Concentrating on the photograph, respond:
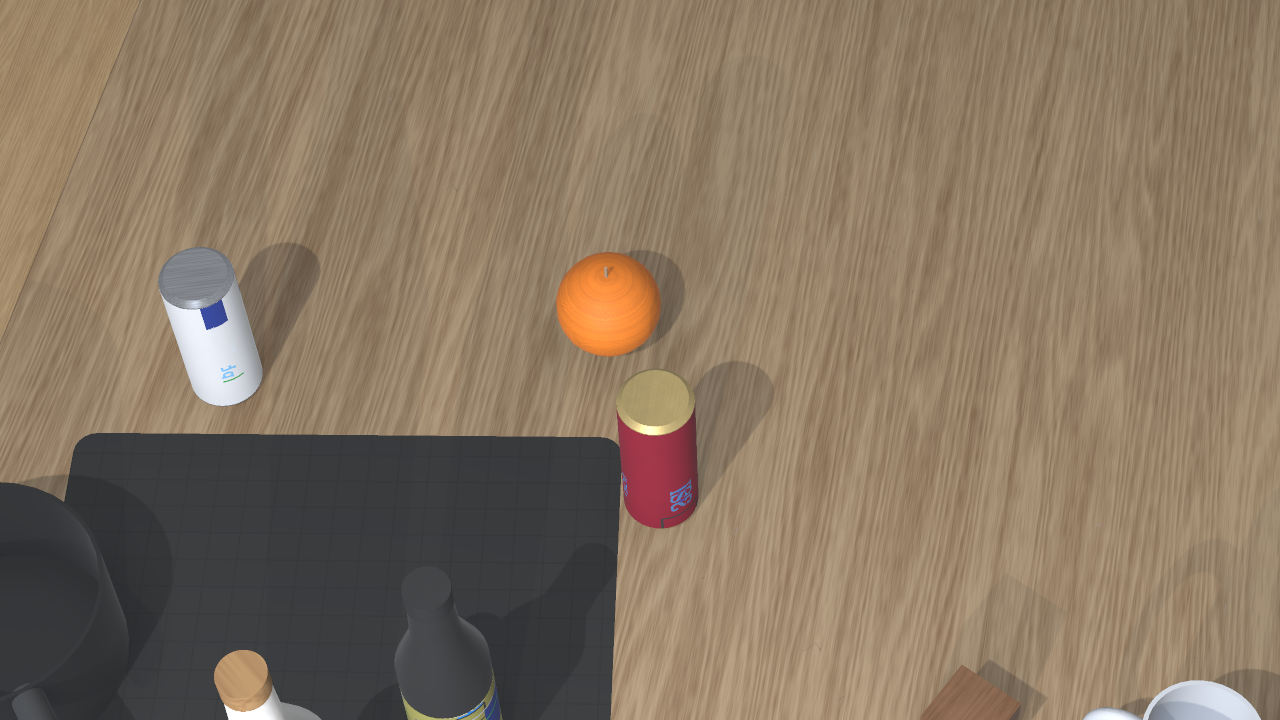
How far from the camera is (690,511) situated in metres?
1.800

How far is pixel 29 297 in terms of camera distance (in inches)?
76.31

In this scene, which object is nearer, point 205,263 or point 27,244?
point 205,263

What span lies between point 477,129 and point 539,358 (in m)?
0.225

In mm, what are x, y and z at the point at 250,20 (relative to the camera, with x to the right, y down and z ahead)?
(-318, -277, 2084)

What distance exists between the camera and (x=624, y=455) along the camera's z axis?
5.717 ft

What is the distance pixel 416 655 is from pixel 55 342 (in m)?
0.500

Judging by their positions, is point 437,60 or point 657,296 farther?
point 437,60

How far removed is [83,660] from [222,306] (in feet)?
0.873

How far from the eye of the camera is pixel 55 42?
3145 mm

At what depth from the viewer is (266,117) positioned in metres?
2.027

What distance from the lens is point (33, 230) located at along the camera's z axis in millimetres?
2986

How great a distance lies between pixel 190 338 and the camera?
1800mm

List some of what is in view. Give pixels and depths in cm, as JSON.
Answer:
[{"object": "can", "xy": [211, 325], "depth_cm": 178.7}]

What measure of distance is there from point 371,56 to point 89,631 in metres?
0.591

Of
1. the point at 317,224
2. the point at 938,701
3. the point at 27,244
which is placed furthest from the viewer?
the point at 27,244

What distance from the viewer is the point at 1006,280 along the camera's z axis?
6.277 ft

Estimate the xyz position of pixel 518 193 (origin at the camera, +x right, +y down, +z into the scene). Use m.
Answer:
(-0.094, -0.129, 1.976)
